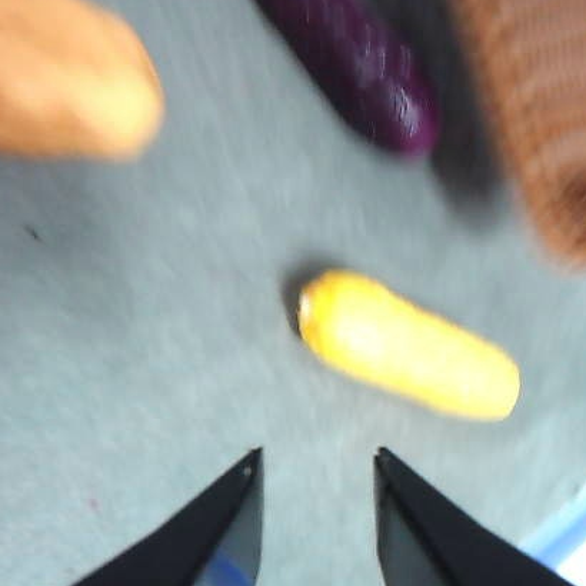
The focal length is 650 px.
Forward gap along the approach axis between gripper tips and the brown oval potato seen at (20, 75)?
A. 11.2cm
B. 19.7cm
A
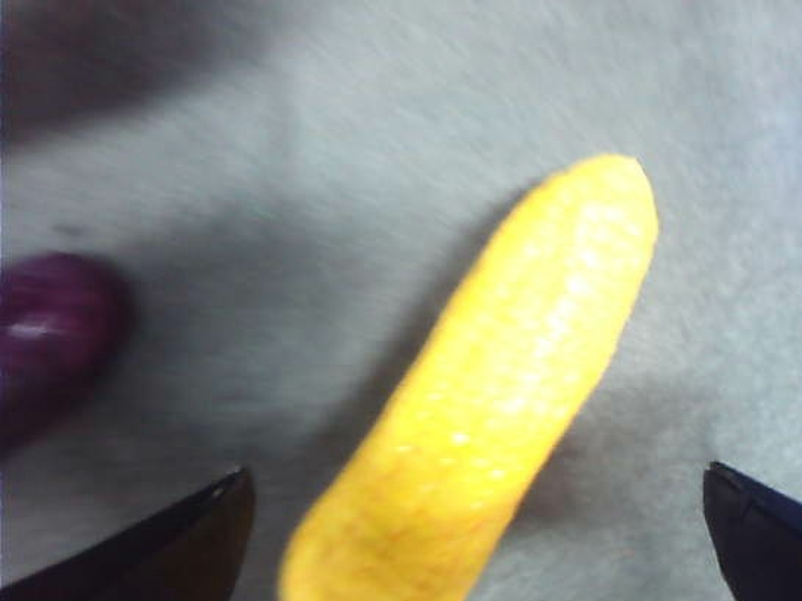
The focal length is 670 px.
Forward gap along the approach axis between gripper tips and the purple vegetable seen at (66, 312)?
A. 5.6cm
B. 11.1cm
A
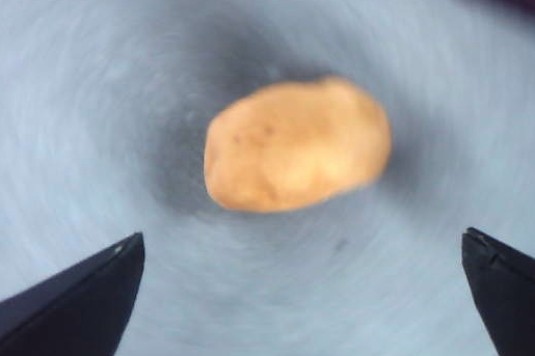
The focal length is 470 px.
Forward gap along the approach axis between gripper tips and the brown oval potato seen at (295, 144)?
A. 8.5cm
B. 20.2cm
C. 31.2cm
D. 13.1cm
A
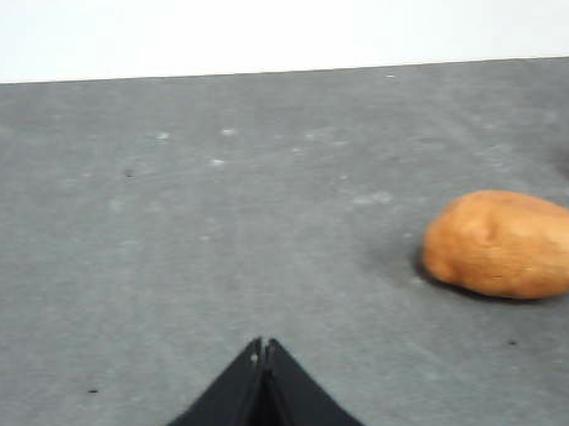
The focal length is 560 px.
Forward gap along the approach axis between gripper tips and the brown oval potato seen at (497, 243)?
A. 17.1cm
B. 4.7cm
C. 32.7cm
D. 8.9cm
A
